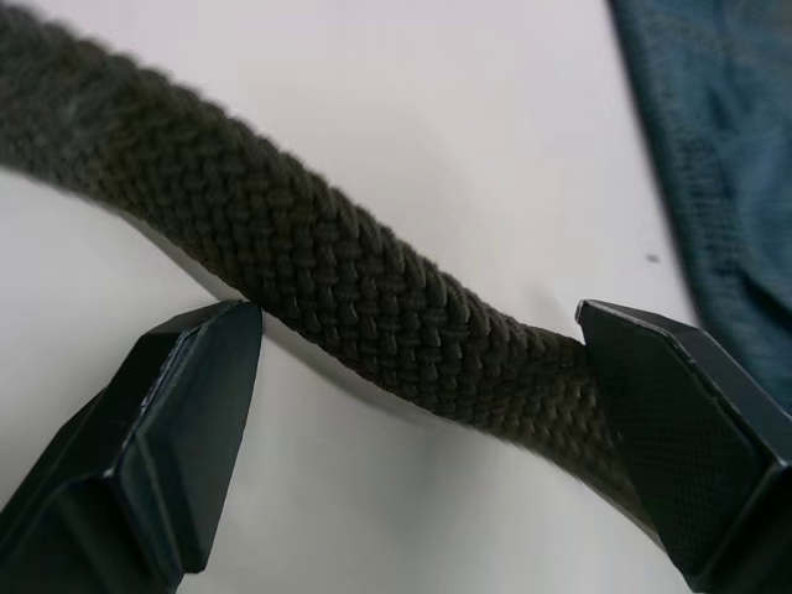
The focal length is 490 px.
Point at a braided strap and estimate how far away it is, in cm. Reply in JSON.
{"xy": [97, 126], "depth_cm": 8.9}
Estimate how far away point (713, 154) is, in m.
0.200
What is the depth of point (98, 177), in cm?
9.2
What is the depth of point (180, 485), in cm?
6.3
